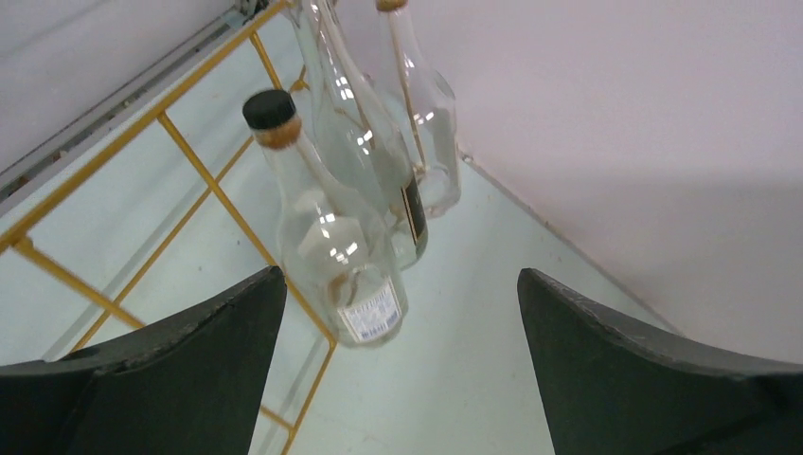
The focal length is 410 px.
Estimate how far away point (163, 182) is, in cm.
39.0
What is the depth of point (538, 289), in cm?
12.6
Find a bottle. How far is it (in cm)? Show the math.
Location: (338, 261)
Opposite edges: (279, 249), (356, 191)
Span in pixels = sqrt((356 - 279)^2 + (249 - 191)^2) = 96 px
Actual span: about 7.0 cm
Depth = focal length * actual span / span in pixels = 410 * 7.0 / 96 = 29.9 cm
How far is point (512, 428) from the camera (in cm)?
48.8
